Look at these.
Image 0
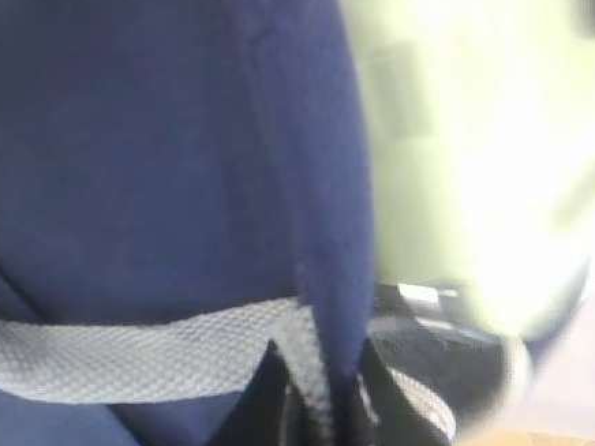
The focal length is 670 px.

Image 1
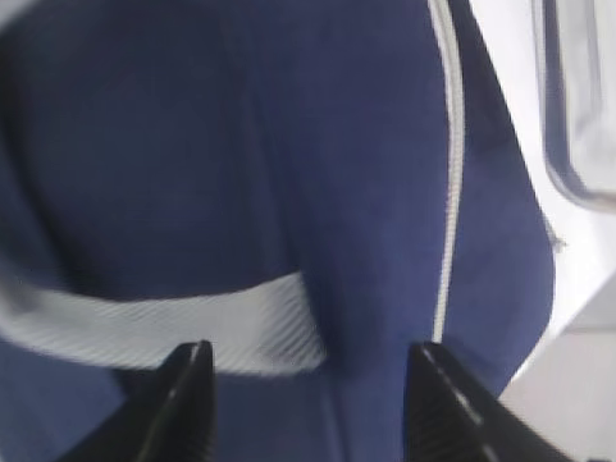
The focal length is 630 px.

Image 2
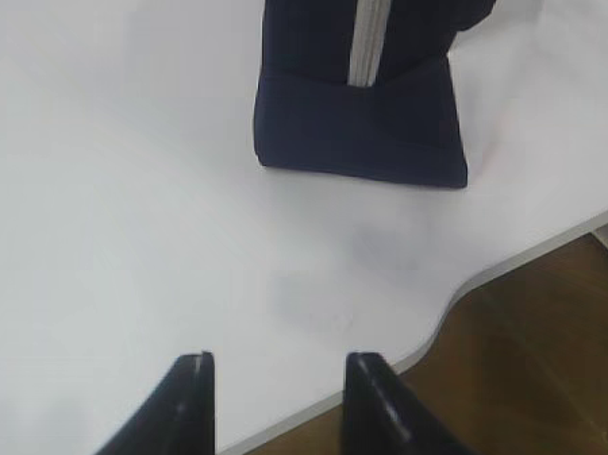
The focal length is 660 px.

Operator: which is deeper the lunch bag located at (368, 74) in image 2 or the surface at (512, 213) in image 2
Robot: surface at (512, 213) in image 2
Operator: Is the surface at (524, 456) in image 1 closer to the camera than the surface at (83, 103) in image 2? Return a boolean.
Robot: True
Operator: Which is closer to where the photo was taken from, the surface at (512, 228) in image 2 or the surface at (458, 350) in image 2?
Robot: surface at (512, 228) in image 2
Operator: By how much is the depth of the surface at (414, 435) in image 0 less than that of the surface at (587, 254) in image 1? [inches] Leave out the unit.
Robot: 23
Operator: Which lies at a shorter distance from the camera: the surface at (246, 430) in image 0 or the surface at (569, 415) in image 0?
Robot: surface at (246, 430) in image 0
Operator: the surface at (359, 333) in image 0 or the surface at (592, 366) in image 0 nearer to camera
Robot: surface at (359, 333) in image 0
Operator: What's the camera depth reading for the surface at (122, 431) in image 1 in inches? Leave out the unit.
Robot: 3
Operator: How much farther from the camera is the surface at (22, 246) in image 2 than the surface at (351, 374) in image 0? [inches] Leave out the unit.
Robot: 13
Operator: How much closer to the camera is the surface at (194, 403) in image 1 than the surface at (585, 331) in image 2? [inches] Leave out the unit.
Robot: 45
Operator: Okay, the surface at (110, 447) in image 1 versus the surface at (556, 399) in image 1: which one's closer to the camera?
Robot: surface at (110, 447) in image 1
